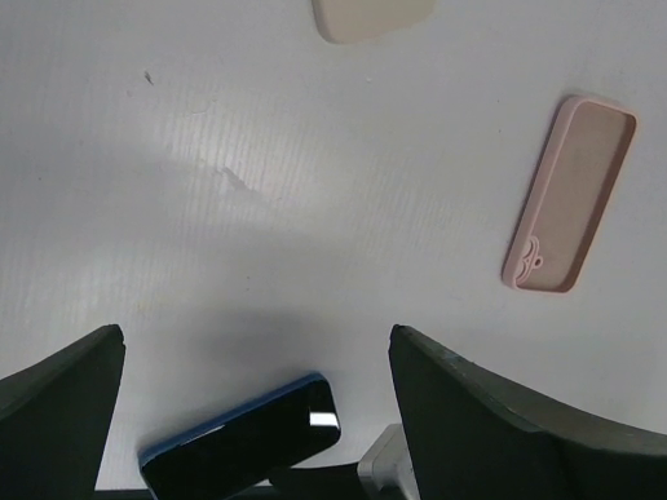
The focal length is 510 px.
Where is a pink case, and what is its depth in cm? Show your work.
Position in the image: (592, 132)
Edges: (531, 290), (604, 102)
Apparent size = √((604 − 531)² + (290 − 102)²) = 202 px
Physical size ≈ 14.9 cm
Distance = focal length × physical size ÷ apparent size = 510 × 14.9 ÷ 202 = 37.6 cm
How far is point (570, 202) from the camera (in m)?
0.392
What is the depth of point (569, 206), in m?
0.393
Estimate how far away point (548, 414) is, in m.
0.083
